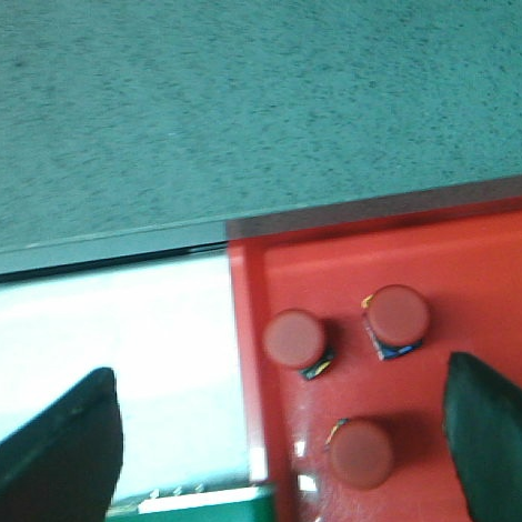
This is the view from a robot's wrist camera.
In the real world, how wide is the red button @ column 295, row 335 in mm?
Edge to edge, the red button @ column 295, row 335 spans 37 mm.
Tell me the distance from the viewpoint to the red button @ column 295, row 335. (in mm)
In camera coordinates, the red button @ column 295, row 335 has a depth of 327 mm.
